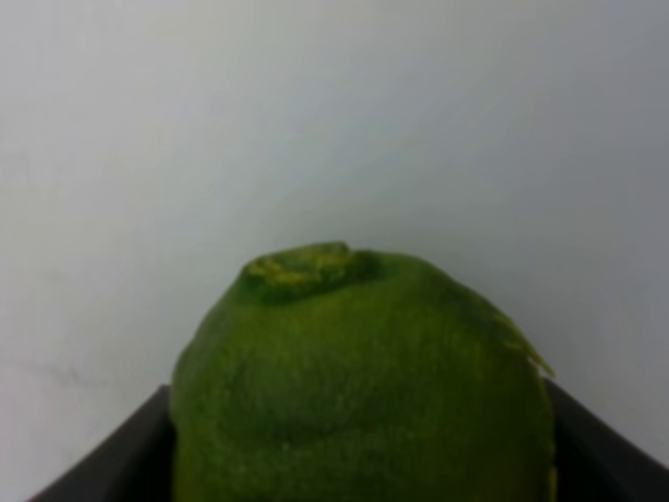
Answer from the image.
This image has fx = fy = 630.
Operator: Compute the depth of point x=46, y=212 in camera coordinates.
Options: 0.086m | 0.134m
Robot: 0.134m
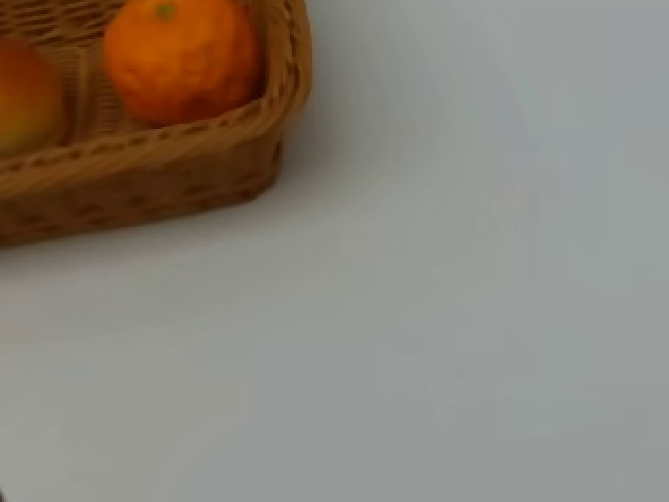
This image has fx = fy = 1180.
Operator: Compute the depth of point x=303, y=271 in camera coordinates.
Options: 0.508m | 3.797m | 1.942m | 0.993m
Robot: 0.508m
